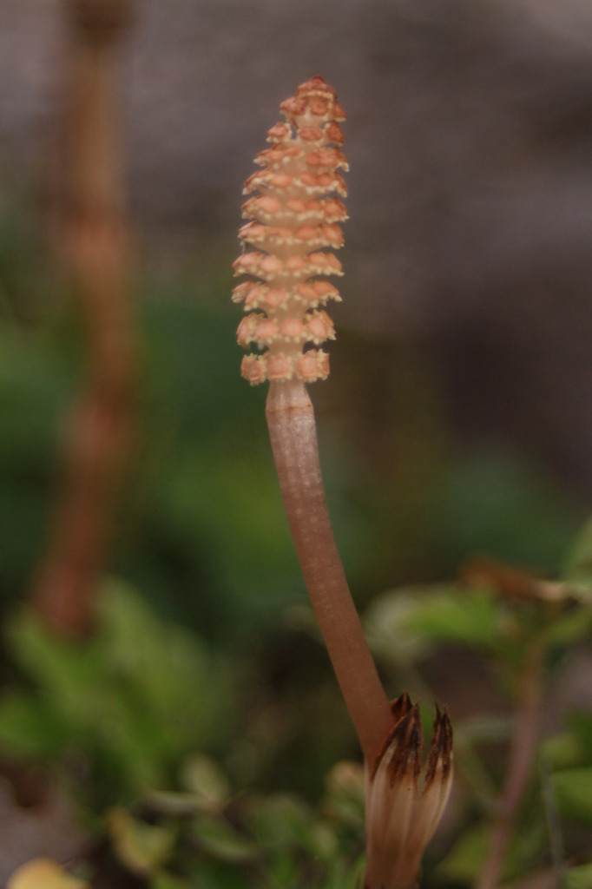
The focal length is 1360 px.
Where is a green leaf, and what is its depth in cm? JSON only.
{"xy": [435, 622], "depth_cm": 16.7}
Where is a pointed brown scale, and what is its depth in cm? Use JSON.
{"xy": [405, 747], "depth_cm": 12.8}
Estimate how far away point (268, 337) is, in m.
0.13
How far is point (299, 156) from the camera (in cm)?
12.7
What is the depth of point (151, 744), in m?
0.19
